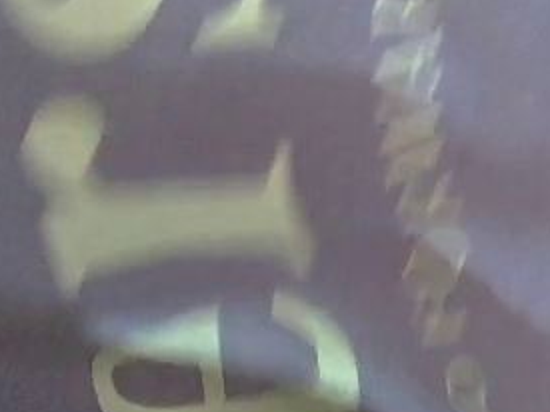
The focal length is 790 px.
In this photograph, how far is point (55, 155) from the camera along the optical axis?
0.095m

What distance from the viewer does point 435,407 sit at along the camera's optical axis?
4.31 inches

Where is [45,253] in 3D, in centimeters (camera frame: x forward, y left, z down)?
(9.5, 2.7, 0.6)

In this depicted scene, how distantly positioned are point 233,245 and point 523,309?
0.148 feet

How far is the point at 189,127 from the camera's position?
0.329 ft

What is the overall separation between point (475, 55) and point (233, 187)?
4.1 cm

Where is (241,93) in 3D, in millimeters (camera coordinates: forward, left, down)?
(103, 4, -14)

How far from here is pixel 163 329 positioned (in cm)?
9.8

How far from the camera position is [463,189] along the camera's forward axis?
112 mm

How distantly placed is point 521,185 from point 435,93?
0.019 meters

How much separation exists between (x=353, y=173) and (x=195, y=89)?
0.94 inches

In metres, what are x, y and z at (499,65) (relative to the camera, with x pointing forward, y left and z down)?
(0.114, -0.033, -0.020)

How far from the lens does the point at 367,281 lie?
0.107 m

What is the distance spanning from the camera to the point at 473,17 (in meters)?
0.113

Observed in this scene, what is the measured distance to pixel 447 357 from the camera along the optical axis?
0.361 ft

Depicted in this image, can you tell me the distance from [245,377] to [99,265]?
2.4 cm

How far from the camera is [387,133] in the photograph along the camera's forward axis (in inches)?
4.28
